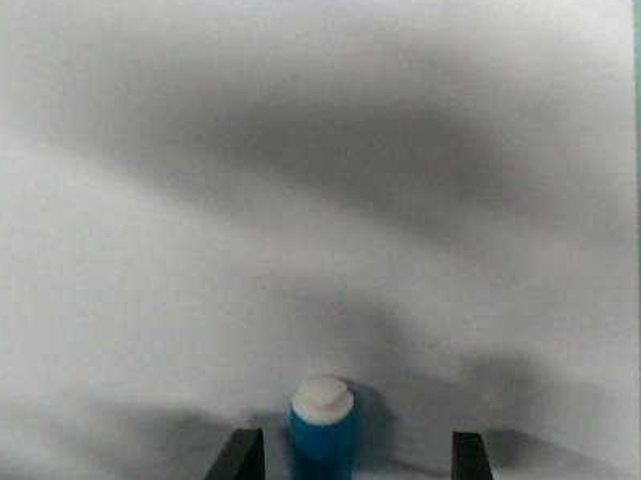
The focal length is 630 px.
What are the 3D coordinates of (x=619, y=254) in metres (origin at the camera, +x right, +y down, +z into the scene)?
(0.072, 0.004, 0.144)

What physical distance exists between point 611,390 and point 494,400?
3.0cm

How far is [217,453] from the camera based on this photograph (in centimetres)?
17.2

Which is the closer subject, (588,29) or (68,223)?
(588,29)

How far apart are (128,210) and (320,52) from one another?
5.9cm

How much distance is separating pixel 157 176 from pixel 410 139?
6.0cm

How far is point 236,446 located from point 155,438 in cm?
3.4

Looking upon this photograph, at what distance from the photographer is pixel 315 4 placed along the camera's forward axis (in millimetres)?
136

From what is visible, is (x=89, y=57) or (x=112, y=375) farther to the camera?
(x=112, y=375)

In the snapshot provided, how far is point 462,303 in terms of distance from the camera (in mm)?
152

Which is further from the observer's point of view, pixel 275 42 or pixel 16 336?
pixel 16 336

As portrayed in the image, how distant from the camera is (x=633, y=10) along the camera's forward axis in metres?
0.128

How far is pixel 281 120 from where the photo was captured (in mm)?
144

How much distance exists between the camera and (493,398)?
0.520 feet

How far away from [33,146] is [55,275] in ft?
0.104

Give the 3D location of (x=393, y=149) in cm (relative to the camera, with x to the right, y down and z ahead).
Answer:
(1.7, -2.1, 14.3)

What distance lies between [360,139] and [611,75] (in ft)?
0.191

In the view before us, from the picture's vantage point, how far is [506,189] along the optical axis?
5.61 inches

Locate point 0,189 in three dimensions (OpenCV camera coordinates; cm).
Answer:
(-7.4, -1.2, 15.7)

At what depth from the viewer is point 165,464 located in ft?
0.575

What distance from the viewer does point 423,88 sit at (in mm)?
138
